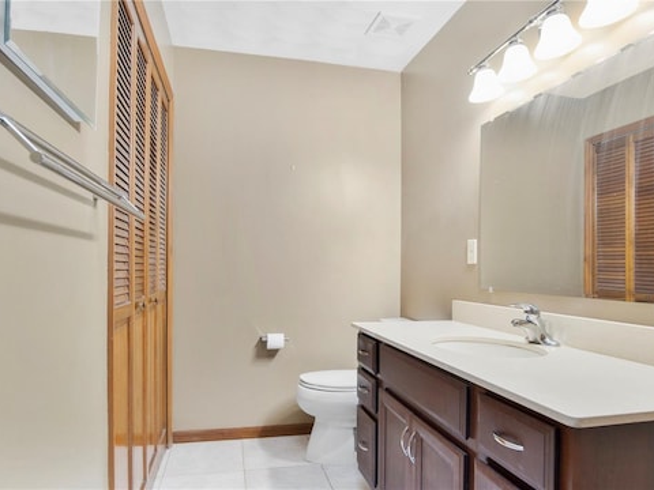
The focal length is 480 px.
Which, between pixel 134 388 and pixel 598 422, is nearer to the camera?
pixel 598 422

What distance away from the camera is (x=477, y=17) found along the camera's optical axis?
83.3 inches

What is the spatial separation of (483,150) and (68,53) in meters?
1.60

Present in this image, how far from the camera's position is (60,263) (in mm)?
1021

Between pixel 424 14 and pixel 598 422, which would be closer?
pixel 598 422

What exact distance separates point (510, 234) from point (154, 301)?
1.59 meters

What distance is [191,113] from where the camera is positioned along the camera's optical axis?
111 inches

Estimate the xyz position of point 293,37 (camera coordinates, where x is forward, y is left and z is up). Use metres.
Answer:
(2.66, 0.18, 1.15)

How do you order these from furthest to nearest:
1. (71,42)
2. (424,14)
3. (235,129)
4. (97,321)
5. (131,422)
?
(235,129) > (424,14) > (131,422) > (97,321) > (71,42)

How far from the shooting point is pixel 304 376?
2568mm

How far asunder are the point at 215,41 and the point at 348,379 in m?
2.01

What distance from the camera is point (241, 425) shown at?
2858mm

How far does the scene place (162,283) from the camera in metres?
2.57

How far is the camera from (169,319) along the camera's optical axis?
2727 millimetres

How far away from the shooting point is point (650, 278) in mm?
1202

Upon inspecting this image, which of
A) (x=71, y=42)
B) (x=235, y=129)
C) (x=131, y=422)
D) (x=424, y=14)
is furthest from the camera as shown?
(x=235, y=129)

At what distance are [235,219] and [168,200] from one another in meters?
0.38

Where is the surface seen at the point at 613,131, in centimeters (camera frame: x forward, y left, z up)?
(135, -85, 34)

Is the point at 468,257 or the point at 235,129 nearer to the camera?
the point at 468,257

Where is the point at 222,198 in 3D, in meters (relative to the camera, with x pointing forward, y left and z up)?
(2.85, 0.60, 0.28)

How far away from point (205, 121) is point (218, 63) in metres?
0.36

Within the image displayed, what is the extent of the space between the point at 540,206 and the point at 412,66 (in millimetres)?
1559

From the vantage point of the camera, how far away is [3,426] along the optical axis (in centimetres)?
78
